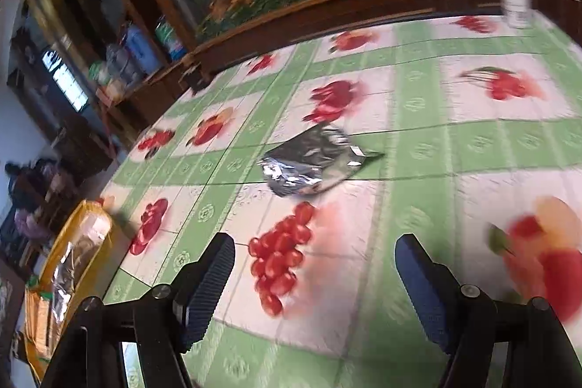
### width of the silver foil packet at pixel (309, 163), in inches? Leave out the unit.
3.0

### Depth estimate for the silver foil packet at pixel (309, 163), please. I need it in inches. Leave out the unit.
8.5

